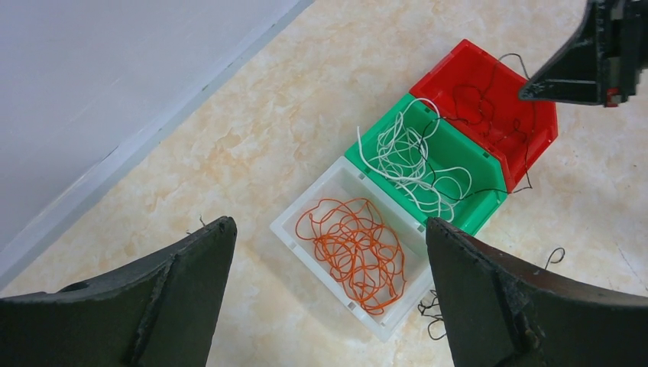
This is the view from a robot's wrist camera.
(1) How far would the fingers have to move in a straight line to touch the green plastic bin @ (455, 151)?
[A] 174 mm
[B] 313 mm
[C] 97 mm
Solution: B
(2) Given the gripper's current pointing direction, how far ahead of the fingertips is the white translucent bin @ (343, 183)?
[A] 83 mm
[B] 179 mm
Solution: B
